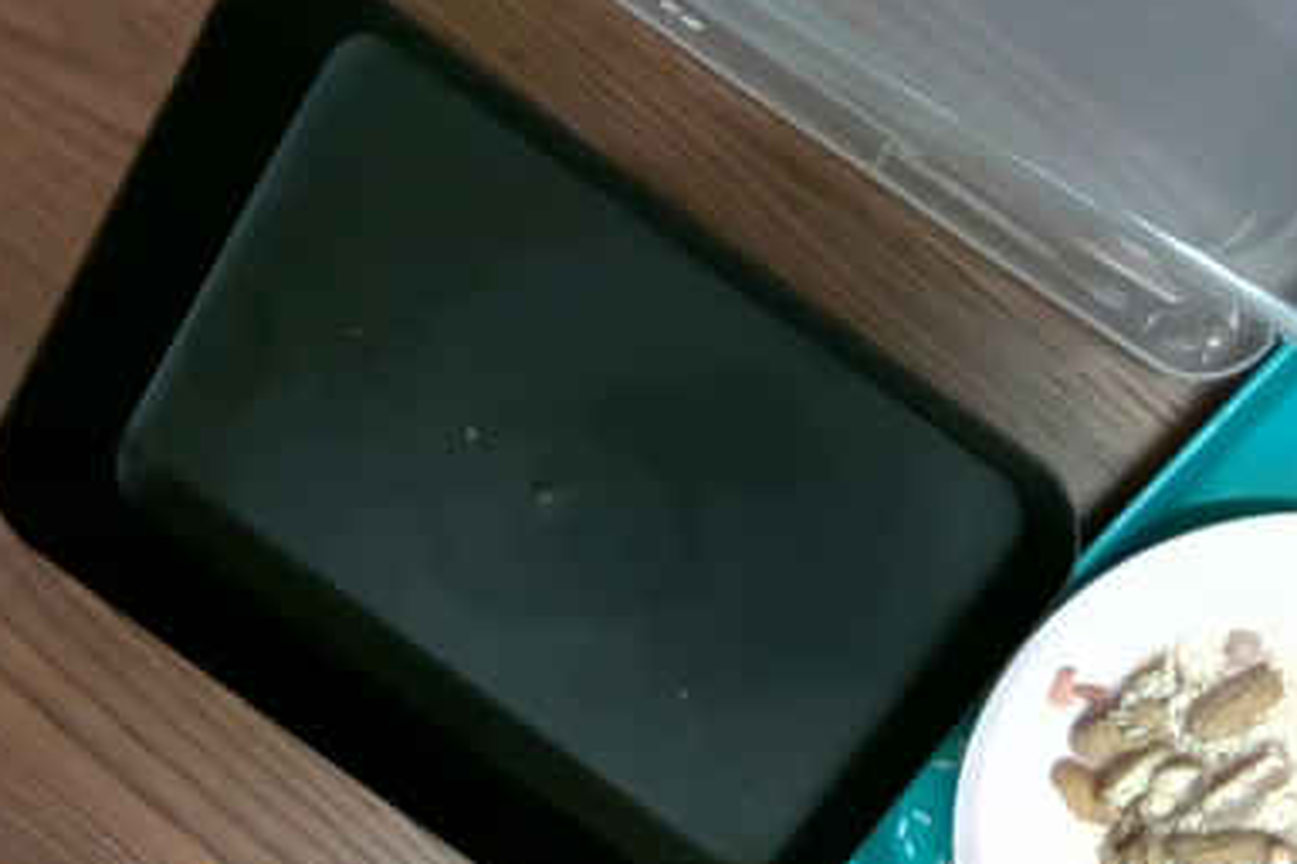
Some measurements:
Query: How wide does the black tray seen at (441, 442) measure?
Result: 19.4 cm
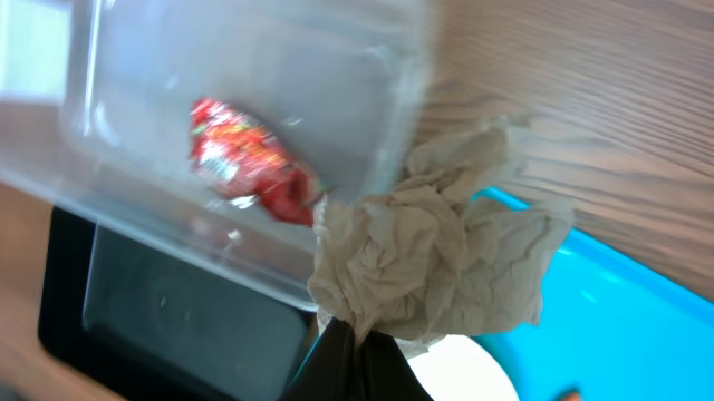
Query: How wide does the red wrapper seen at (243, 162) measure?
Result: 6.1 cm
